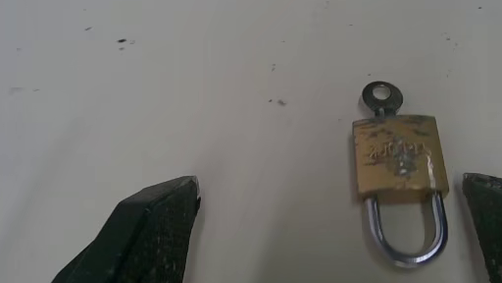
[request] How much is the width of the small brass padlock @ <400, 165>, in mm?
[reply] The small brass padlock @ <400, 165> measures 22 millimeters across.
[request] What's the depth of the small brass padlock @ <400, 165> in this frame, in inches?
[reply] The small brass padlock @ <400, 165> lies at roughly 3.9 inches from the camera.
